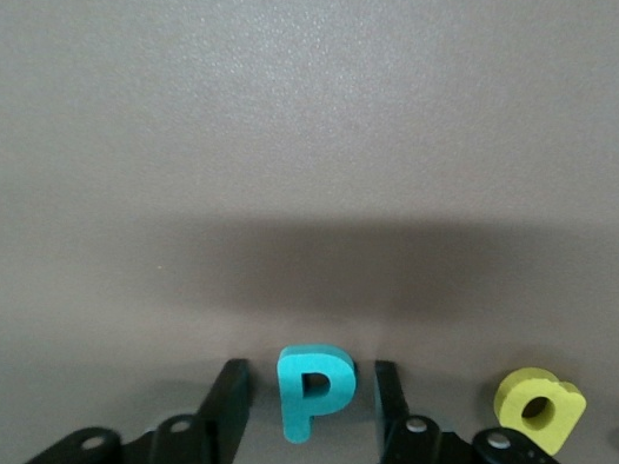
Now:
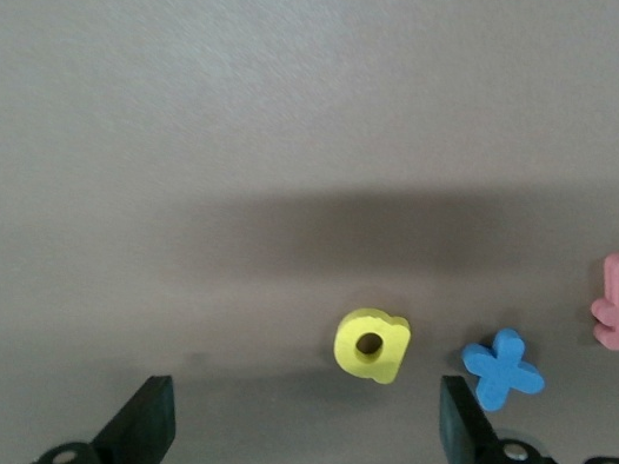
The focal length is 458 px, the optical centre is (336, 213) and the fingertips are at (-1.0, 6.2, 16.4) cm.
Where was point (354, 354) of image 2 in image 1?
[520, 417]
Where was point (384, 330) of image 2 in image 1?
[558, 396]
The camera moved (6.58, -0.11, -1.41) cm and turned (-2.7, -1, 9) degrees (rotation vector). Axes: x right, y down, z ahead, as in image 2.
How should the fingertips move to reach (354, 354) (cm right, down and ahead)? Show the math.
Match in image 1: (520, 417)
Lens distortion: small
With the camera's turn undone = (520, 417) rotated by (2.7, 1, -9) degrees = (554, 362)
Parallax in x = 554 - 354 = 200 px
Pixels from centre = 554 - 336 = 218 px
Depth = (focal length * move right - pixels from centre * move ahead) / parallax = (458 * 6.58 - 218 * (-1.41)) / 200 = (3013.64 - (-307.38)) / 200 = 3321.02 / 200 = 16.6 cm
Right of the camera = (x - centre x) * depth / focal length = (354 - 336) * 16.6 / 458 = 0.7 cm
Down from the camera = (y - centre y) * depth / focal length = (354 - 213) * 16.6 / 458 = 5.1 cm
Offset = (right, down, depth) - fingertips = (0.7, 5.1, 16.6) - (-1.0, 6.2, 16.4) = (1.7, -1.1, 0.2) cm
Would the fingertips close on that exact spot? maybe
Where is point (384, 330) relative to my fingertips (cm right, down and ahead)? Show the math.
Match in image 1: (558, 396)
Lens distortion: small
With the camera's turn undone = (558, 396) rotated by (2.7, 1, -9) degrees = (588, 336)
Parallax in x = 588 - 384 = 204 px
Pixels from centre = 588 - 336 = 252 px
Depth = (focal length * move right - pixels from centre * move ahead) / parallax = (458 * 6.58 - 252 * (-1.41)) / 204 = (3013.64 - (-355.32)) / 204 = 3368.96 / 204 = 16.5 cm
Right of the camera = (x - centre x) * depth / focal length = (384 - 336) * 16.5 / 458 = 1.7 cm
Down from the camera = (y - centre y) * depth / focal length = (330 - 213) * 16.5 / 458 = 4.2 cm
Offset = (right, down, depth) - fingertips = (1.7, 4.2, 16.5) - (-1.0, 6.2, 16.4) = (2.7, -2.0, 0.1) cm
Would the fingertips close on that exact spot? no
